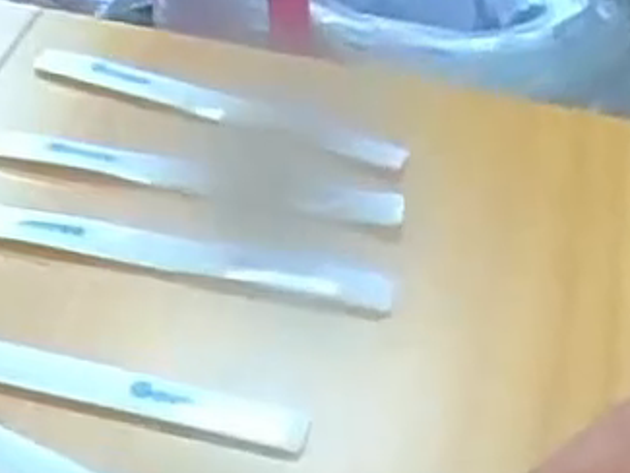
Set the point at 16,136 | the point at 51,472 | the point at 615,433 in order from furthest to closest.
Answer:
1. the point at 16,136
2. the point at 51,472
3. the point at 615,433

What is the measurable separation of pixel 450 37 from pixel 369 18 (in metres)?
0.078

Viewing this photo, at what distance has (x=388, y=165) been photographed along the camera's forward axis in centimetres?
36.8

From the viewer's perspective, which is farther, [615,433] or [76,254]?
[76,254]

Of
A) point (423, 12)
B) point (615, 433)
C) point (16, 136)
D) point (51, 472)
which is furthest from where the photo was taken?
point (423, 12)

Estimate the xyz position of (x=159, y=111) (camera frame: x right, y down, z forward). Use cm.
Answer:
(-4.6, -3.8, 37.8)

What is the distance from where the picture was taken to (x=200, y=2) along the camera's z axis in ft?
4.261

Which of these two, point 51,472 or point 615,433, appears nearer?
point 615,433

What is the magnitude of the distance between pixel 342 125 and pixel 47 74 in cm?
9.3

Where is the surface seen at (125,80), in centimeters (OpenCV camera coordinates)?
(-5.8, -4.8, 38.3)

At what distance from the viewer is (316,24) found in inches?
46.58

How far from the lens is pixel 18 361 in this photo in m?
0.298

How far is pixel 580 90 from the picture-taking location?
127.7cm

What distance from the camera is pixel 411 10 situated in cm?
122.3

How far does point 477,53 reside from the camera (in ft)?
3.910

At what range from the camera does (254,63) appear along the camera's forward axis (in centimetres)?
40.6

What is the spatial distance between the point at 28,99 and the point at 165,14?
96.6 cm

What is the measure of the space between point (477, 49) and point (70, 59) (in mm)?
844

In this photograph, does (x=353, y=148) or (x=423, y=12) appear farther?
(x=423, y=12)

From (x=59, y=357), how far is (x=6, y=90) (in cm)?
11.6

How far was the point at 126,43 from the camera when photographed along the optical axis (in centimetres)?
40.4

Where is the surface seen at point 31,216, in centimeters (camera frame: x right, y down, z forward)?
(-7.6, -0.6, 33.6)

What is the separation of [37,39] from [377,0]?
0.876 metres
